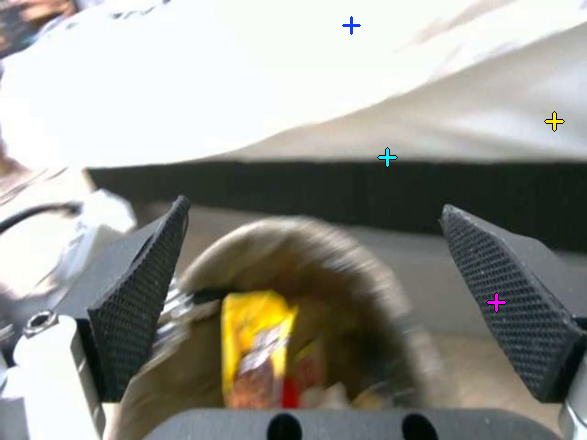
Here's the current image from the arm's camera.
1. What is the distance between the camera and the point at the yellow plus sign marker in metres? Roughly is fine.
0.35 m
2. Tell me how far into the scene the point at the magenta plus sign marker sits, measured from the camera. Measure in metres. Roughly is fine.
0.09 m
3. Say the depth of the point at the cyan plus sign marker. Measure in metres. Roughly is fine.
0.42 m
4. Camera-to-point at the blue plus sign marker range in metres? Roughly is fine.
0.31 m
